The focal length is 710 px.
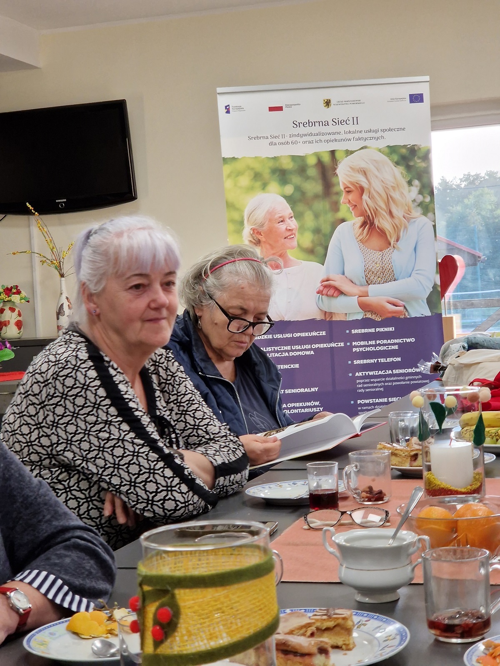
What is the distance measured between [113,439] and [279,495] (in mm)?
362

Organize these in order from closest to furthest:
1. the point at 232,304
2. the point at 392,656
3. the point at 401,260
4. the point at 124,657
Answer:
1. the point at 124,657
2. the point at 392,656
3. the point at 232,304
4. the point at 401,260

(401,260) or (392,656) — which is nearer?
(392,656)

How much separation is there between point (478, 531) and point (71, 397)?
808mm

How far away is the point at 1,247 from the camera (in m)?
5.10

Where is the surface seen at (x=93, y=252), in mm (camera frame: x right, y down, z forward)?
(-334, -173, 1528)

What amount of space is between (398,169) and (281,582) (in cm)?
375

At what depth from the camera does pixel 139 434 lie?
54.1 inches

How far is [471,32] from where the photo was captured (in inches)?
176

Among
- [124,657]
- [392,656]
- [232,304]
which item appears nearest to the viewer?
[124,657]

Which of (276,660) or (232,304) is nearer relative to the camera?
(276,660)

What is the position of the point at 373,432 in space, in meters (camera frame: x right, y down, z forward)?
(0.39, 0.32, 2.27)

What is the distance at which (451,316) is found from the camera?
4.59 metres

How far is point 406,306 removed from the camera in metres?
4.33

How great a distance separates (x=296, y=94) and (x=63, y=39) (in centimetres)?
174

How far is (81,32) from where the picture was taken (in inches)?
192

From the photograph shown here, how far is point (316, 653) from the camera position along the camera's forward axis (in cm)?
67

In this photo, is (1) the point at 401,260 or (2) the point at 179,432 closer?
(2) the point at 179,432

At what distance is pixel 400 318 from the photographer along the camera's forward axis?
173 inches

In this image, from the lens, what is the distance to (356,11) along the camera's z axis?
4.54 m

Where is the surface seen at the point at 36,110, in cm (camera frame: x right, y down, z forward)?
(-147, -153, 490)

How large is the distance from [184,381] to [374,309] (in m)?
2.77

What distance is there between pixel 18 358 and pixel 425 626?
430 cm
